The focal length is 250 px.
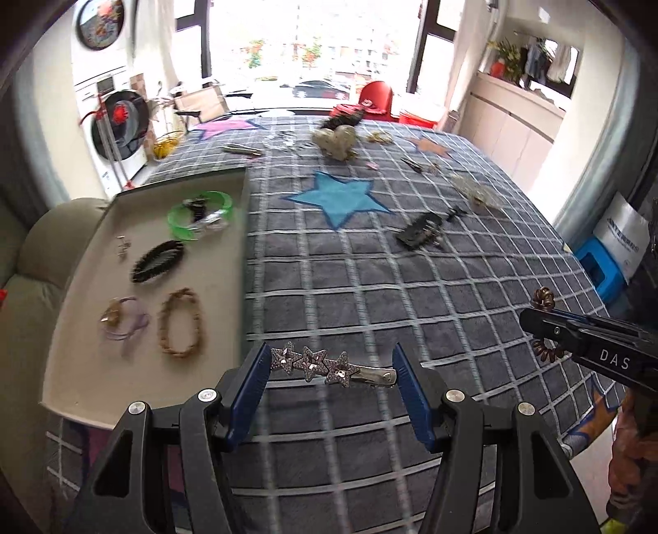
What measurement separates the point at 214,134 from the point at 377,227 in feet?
1.470

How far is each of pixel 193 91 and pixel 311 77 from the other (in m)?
0.965

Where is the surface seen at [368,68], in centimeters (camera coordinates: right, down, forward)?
(30.6, -177.4, 154.8)

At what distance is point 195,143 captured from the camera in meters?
0.422

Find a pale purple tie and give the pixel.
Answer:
(123,323)

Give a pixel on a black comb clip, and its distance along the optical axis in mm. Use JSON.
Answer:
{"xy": [157, 261], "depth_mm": 215}

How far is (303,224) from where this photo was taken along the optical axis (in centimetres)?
27.2

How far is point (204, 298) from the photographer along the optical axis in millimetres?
199

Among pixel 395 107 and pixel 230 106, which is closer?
pixel 230 106

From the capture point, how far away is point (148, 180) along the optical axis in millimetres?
327

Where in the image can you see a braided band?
[179,322]

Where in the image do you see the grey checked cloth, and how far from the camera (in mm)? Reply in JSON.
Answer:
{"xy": [370, 287], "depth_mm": 226}

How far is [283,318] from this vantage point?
0.653ft

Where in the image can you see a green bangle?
(179,231)

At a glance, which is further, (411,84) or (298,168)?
(411,84)

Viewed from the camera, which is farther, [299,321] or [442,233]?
[442,233]

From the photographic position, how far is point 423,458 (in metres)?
0.137

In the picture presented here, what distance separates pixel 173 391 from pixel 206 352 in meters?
0.042

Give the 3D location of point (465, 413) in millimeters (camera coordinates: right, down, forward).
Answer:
(41, 41, 62)

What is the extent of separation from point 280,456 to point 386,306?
0.480 feet

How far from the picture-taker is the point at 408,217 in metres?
0.298

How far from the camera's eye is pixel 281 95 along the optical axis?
5.521 ft

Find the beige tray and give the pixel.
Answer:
(82,328)
